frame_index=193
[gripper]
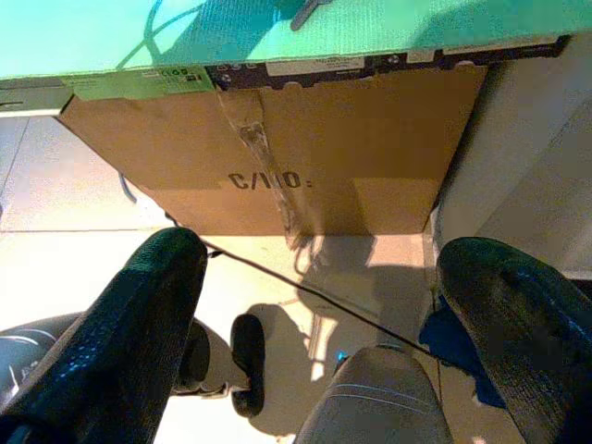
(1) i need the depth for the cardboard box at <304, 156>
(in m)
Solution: about 0.476 m
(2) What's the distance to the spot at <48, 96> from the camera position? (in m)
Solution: about 0.327 m
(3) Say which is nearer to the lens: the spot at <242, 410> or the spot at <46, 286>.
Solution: the spot at <242, 410>
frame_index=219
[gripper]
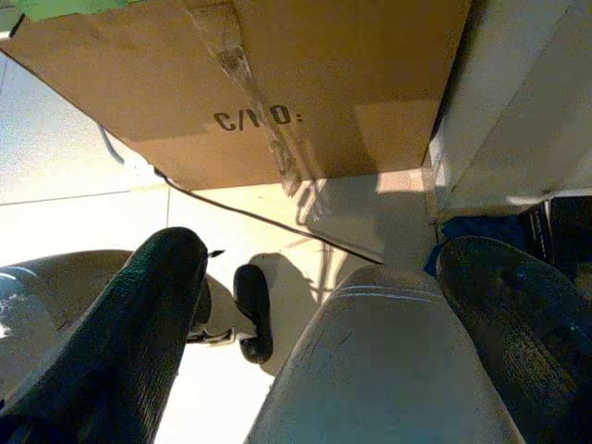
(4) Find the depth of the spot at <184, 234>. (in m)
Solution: about 0.093 m
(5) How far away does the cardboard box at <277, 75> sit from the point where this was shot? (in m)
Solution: about 0.428 m
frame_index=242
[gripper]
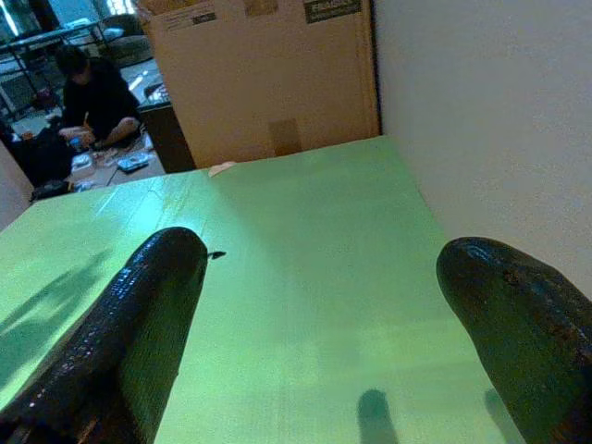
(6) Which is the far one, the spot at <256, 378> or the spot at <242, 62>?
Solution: the spot at <242, 62>
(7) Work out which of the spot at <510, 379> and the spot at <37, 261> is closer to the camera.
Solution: the spot at <510, 379>
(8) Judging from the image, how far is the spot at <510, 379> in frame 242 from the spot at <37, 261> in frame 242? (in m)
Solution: about 0.603 m
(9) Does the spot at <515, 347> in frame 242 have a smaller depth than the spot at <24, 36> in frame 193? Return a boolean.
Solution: true
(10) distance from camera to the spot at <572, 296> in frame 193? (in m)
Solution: about 0.067 m
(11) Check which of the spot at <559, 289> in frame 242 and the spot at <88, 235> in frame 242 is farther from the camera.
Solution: the spot at <88, 235> in frame 242
